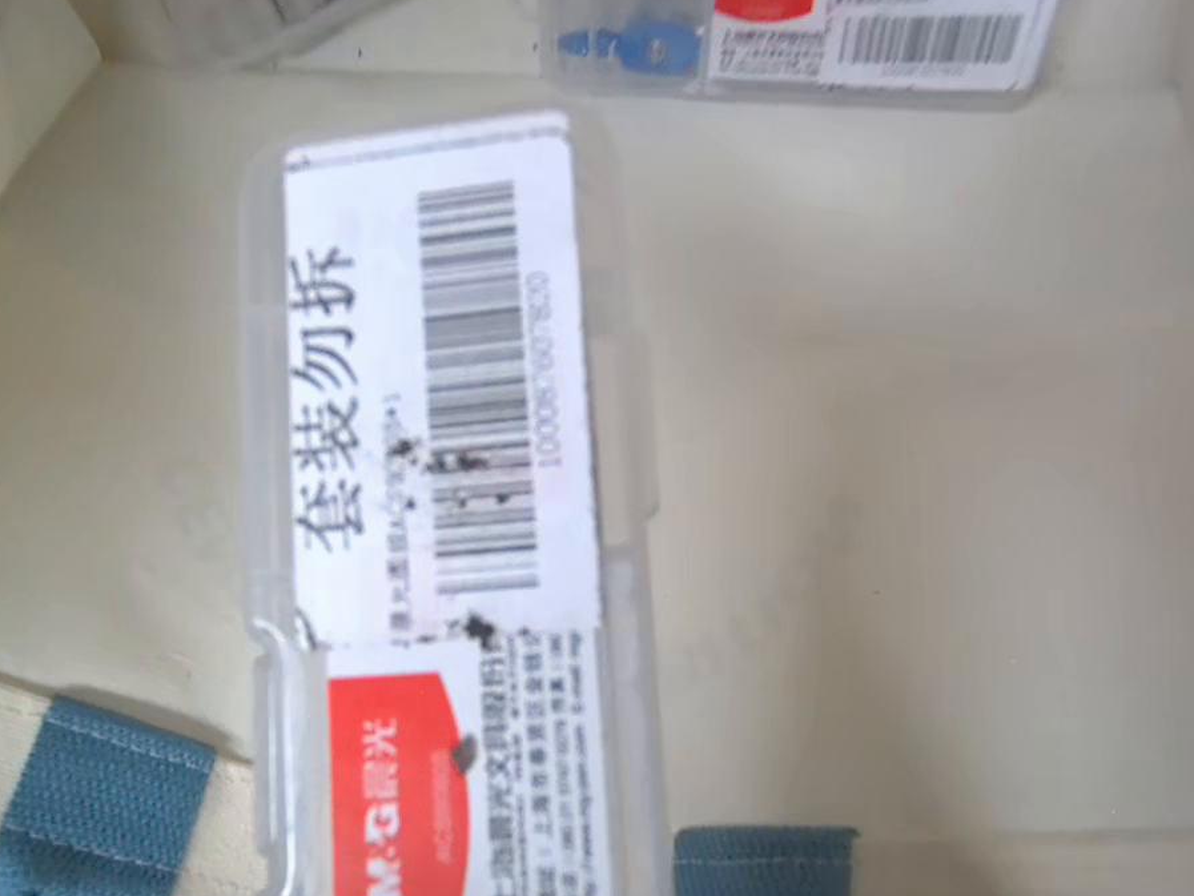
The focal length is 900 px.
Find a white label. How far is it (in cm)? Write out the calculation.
Pixel: (441, 455)
Opposite edges: (417, 131), (451, 633)
Size in the image = sqrt((451 - 417)**2 + (633 - 131)**2) = 503 px
Physical size ~ 4.8 cm
Depth = focal length * physical size / size in the image = 900 * 4.8 / 503 = 8.6 cm
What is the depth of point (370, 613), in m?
0.089
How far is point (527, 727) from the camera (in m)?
0.087
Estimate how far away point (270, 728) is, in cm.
8.8
